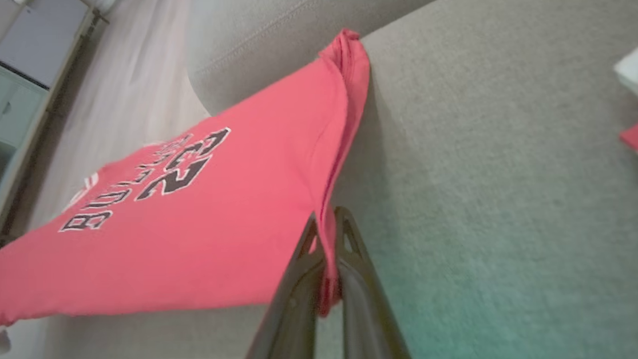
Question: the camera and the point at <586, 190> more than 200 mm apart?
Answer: Nope.

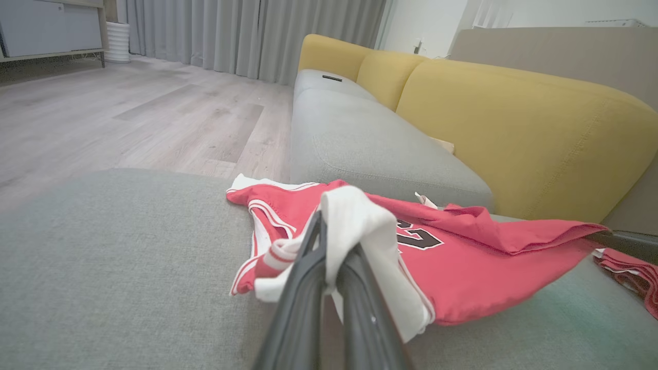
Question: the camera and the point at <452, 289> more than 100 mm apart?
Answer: Yep.

